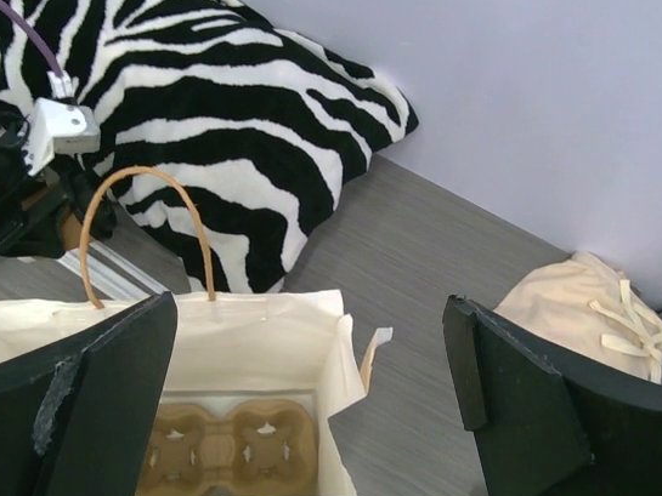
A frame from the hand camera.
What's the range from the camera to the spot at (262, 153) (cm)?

I'd estimate 55.8 cm.

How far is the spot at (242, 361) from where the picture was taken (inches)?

17.7 in or so.

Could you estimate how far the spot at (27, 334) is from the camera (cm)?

About 33.2 cm from the camera.

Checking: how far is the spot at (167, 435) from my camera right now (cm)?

Estimated at 54.6 cm.

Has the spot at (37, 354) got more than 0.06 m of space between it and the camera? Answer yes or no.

Yes

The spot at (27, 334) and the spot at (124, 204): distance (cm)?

roughly 30.4 cm

